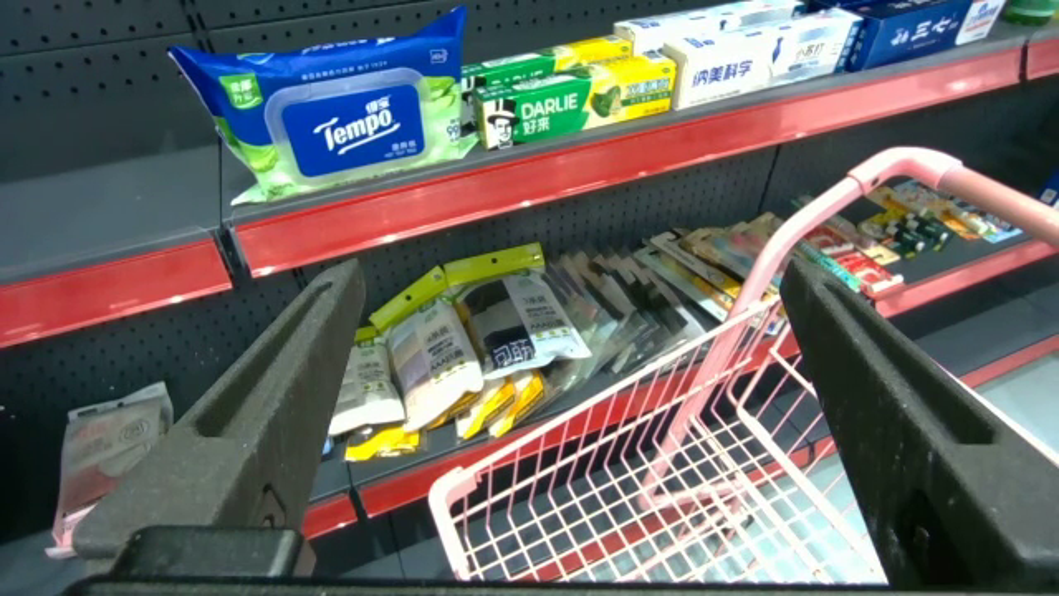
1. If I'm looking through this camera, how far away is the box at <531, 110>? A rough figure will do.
It's 47 cm away.
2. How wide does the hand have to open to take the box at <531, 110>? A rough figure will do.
5 cm, roughly.
